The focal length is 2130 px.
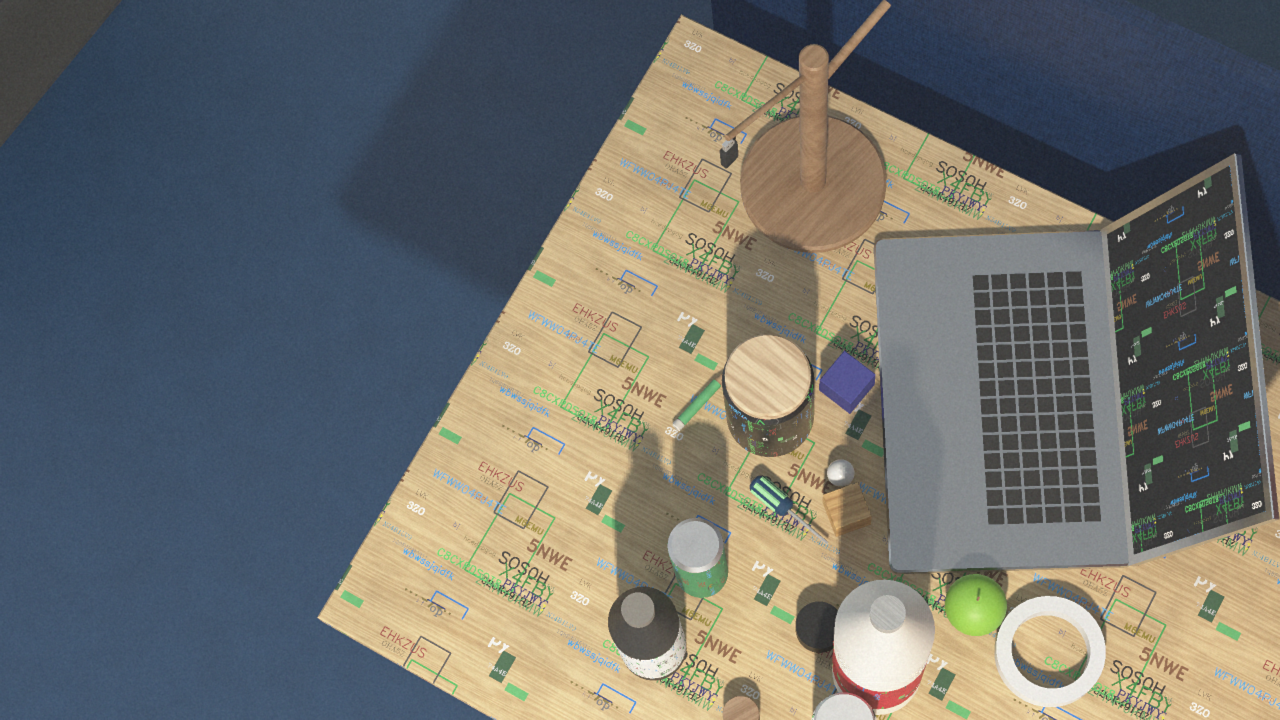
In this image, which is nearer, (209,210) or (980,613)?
(980,613)

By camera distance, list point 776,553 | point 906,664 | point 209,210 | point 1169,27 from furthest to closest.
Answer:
point 209,210
point 776,553
point 1169,27
point 906,664

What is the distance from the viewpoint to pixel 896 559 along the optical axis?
211.9cm

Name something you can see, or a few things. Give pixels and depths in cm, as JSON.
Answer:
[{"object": "bottle", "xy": [882, 644], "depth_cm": 183.3}, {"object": "jar", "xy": [769, 395], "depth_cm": 203.7}]

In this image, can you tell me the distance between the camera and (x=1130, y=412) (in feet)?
6.97

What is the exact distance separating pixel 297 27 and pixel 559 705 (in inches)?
63.95

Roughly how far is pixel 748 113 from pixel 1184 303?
1.682ft

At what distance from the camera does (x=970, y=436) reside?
2.15 meters

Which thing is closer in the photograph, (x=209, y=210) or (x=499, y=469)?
(x=499, y=469)

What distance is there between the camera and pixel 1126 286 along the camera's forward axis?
2.15 metres

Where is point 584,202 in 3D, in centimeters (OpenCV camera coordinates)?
(-5.9, -16.8, 227.0)

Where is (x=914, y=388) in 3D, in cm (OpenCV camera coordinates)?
(27.9, 2.9, 217.0)

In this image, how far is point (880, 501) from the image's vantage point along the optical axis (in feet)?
7.05

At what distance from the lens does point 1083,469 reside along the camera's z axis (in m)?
2.13

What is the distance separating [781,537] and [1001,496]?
0.22 metres

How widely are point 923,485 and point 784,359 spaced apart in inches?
8.44

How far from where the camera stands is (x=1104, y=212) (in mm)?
2408

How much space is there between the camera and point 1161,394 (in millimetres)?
2080
